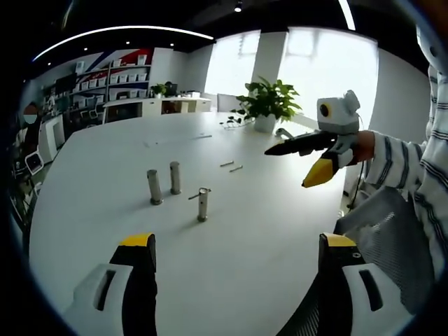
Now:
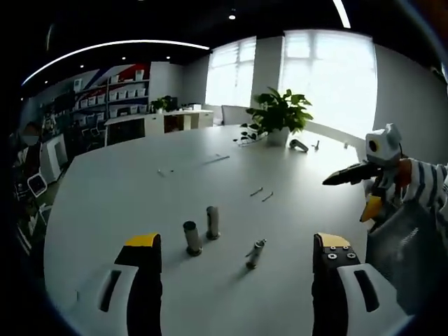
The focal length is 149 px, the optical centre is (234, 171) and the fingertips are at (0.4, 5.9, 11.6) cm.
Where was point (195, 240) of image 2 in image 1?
[156, 188]
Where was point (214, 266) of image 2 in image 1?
[170, 216]
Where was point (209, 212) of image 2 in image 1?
[172, 166]
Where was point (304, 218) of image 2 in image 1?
[267, 188]
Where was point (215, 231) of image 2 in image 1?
[176, 186]
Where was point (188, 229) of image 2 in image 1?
[150, 174]
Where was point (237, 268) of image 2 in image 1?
[189, 220]
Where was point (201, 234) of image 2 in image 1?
[166, 190]
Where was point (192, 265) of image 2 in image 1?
[151, 212]
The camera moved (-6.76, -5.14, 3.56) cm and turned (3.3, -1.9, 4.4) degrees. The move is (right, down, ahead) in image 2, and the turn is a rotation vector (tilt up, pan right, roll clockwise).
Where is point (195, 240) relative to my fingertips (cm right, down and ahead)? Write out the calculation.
Same point in image 1: (156, 188)
Lens distortion: too large to triangulate
Depth ≈ 20.2 cm
Right of the camera ≈ -5.9 cm
Down from the camera ≈ 10.5 cm
From the fingertips = (right, down, depth) - fingertips = (-5.9, 10.5, 20.2) - (0.4, 5.9, 11.6) = (-6.3, 4.6, 8.6) cm
Would closing now pinch that exact spot? no
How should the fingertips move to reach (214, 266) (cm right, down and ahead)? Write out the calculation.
Same point in image 1: (170, 216)
Lens distortion: too large to triangulate
Depth ≈ 19.8 cm
Right of the camera ≈ -3.2 cm
Down from the camera ≈ 15.0 cm
From the fingertips = (right, down, depth) - fingertips = (-3.2, 15.0, 19.8) - (0.4, 5.9, 11.6) = (-3.6, 9.1, 8.2) cm
Would closing now pinch that exact spot? no
